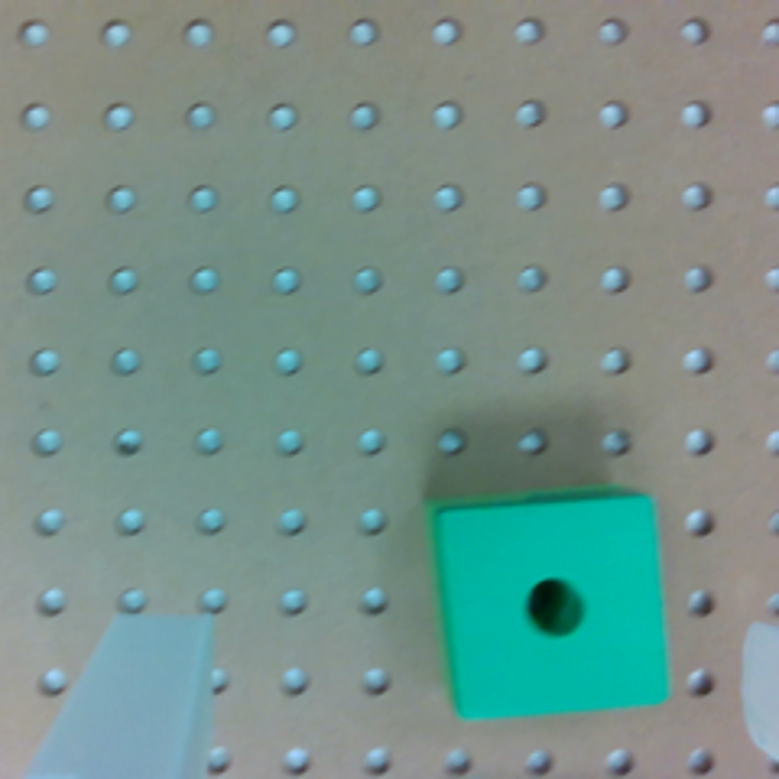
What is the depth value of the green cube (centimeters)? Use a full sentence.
Relative to the camera, the green cube sits at a depth of 35.8cm.

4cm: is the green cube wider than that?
yes

